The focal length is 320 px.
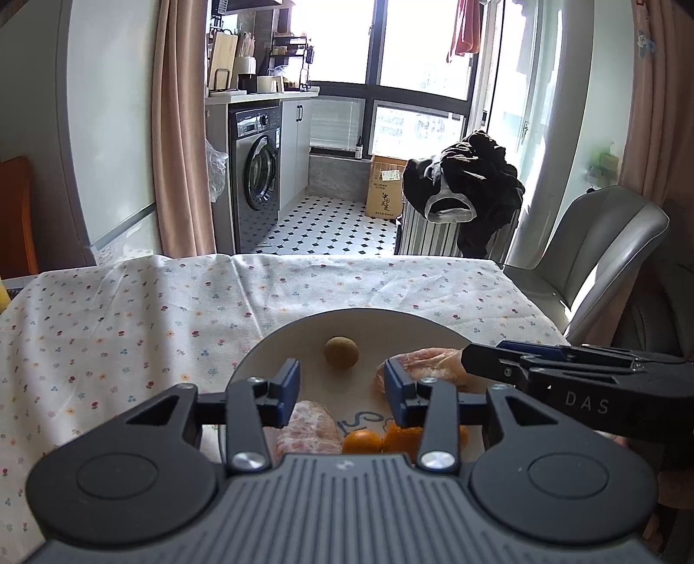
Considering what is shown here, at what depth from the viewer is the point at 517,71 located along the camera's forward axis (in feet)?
4.313

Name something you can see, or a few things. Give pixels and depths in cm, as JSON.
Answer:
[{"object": "grey chair", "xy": [607, 247], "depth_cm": 74.1}, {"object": "peeled orange-pink citrus", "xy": [430, 362], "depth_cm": 23.2}, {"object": "brown kiwi", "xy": [342, 352], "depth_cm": 23.3}, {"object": "tablecloth", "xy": [130, 321], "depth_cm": 27.9}, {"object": "white plate", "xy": [304, 334], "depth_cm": 24.7}]

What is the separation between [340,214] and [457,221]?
4.787 feet

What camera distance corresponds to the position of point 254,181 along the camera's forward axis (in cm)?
164.0

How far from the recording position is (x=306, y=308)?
329 mm

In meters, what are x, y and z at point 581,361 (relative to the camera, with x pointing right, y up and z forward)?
(0.150, -0.045, 0.160)

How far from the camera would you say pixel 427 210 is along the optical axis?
42.16 inches

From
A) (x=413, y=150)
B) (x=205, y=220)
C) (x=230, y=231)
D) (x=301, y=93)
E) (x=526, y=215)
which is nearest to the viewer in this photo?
(x=526, y=215)

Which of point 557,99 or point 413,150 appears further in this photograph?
point 413,150

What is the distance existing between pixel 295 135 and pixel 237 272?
2.077m

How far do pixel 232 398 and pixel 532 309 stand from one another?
1.274 feet

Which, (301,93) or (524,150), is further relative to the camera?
(301,93)

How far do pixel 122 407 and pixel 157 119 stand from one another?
38.55 inches

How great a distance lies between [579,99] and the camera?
0.736 m

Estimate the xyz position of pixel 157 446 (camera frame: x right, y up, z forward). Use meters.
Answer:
(-0.042, -0.035, 0.057)

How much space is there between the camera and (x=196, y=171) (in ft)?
3.391

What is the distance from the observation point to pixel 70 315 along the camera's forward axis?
0.269m

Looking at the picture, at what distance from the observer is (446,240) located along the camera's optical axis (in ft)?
3.859
